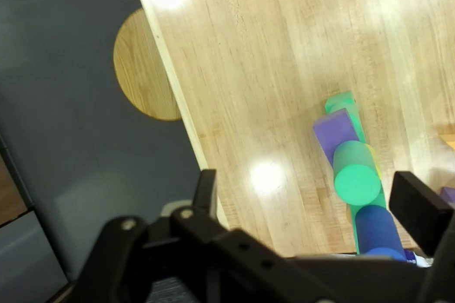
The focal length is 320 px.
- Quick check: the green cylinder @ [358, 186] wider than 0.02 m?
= yes
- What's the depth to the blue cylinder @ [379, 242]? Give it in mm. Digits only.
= 282
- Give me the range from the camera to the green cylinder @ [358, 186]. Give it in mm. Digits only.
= 262
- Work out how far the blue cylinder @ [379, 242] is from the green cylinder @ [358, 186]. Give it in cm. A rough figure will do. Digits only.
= 6
